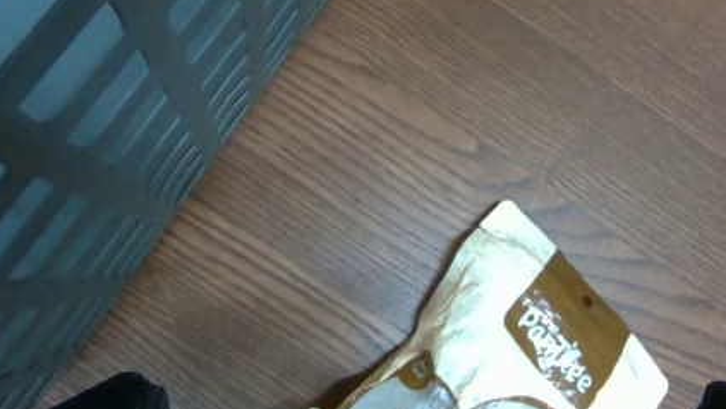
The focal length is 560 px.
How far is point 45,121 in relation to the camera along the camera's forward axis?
0.121m

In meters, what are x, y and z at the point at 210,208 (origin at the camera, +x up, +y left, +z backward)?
(-0.002, 0.084, -0.323)

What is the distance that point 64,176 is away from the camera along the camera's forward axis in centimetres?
14.5

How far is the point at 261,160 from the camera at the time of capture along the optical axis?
1.080 ft

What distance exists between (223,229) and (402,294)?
0.351 ft

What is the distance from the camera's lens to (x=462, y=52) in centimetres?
35.0

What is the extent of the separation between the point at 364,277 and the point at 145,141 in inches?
6.70

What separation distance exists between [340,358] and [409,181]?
0.109m

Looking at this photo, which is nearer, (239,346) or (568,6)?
(239,346)

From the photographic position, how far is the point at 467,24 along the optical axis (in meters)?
0.354

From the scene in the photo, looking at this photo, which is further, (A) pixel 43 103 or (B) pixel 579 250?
(B) pixel 579 250

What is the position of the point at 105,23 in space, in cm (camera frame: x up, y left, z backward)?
(3.7, 5.1, -11.9)

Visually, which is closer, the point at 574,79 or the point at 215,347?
the point at 215,347

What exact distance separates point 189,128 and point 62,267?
0.204 ft

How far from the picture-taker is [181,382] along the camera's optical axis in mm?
307

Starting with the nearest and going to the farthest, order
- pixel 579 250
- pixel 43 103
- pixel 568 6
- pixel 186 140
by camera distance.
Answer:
1. pixel 43 103
2. pixel 186 140
3. pixel 579 250
4. pixel 568 6

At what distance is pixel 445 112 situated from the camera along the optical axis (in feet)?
1.125

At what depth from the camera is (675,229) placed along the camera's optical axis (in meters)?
0.342

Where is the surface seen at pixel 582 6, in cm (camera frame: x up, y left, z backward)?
(13.4, -14.8, -36.3)

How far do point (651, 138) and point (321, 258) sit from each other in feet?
0.750

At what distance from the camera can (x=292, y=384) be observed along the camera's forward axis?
310 millimetres

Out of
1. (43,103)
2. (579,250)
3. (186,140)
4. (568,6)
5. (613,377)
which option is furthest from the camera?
(568,6)

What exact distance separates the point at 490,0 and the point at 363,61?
3.75 inches
